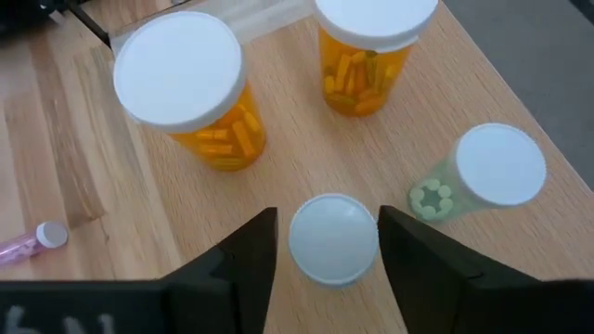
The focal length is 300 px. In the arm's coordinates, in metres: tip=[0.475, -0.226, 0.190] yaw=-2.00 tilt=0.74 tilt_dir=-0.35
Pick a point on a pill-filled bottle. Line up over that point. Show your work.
Pill-filled bottle: at (180, 82)
Spot straight below the gripper: (332, 218)
Gap right in the image ≈ -0.048 m
Gap up in the image ≈ 0.038 m
Image right, in the arm's axes = (cos(yaw), sin(yaw)) = (cos(-2.00), sin(-2.00)) = (-0.416, -0.909)
Image up, in the arm's axes = (-sin(yaw), cos(yaw)) = (0.909, -0.416)
Move = gap right · image right + gap up · image up = -0.048 · (-0.416, -0.909) + 0.038 · (0.909, -0.416) = (0.055, 0.028) m
Goal = tip + move = (0.475, -0.226) + (0.055, 0.028) = (0.530, -0.198) m
Distance to move = √(0.055² + 0.028²) = 0.062 m
Already lined up (within 0.02 m)? 0.062 ≥ 0.02, so no
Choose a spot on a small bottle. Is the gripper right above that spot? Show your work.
Small bottle: at (48, 237)
Spot straight below the gripper: (332, 218)
Gap right in the image ≈ -0.263 m
Gap up in the image ≈ 0.018 m (measured in the arm's xy plane; from this camera angle, the point appears below the landing spot)
Image right, in the arm's axes = (cos(yaw), sin(yaw)) = (cos(-2.00), sin(-2.00)) = (-0.416, -0.909)
Image up, in the arm's axes = (-sin(yaw), cos(yaw)) = (0.909, -0.416)
Move = gap right · image right + gap up · image up = -0.263 · (-0.416, -0.909) + 0.018 · (0.909, -0.416) = (0.126, 0.232) m
Goal = tip + move = (0.475, -0.226) + (0.126, 0.232) = (0.601, 0.006) m
Distance to move = √(0.126² + 0.232²) = 0.264 m
Lined up (within 0.02 m)? 0.264 ≥ 0.02, so no
